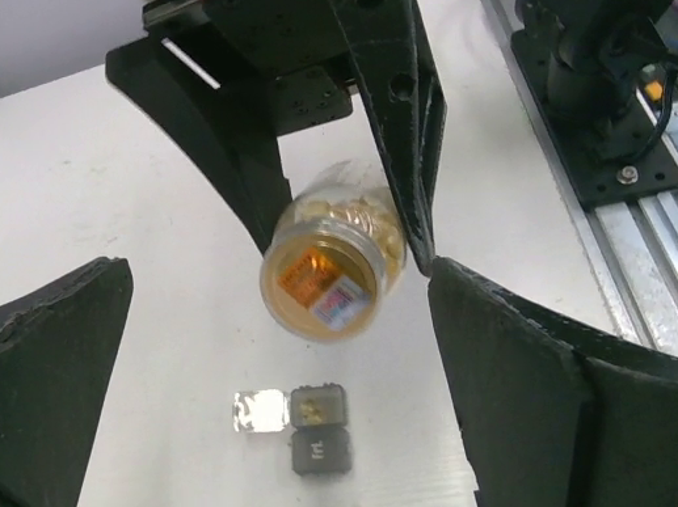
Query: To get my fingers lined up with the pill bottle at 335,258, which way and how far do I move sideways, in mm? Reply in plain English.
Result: Relative to the jaws, the side-to-side position of the pill bottle at 335,258 is 18mm to the right.
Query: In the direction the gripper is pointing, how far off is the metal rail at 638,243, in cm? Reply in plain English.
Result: Counting only the direction the gripper points, the metal rail at 638,243 is ahead of the jaw tips by 13.6cm.
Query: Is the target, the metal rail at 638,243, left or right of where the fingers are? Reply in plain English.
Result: Compared with the jaws, the metal rail at 638,243 is off to the right.
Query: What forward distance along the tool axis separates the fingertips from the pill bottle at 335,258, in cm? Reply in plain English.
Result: Measured along the approach axis, the fingertips are short of the pill bottle at 335,258 by 0.8cm.
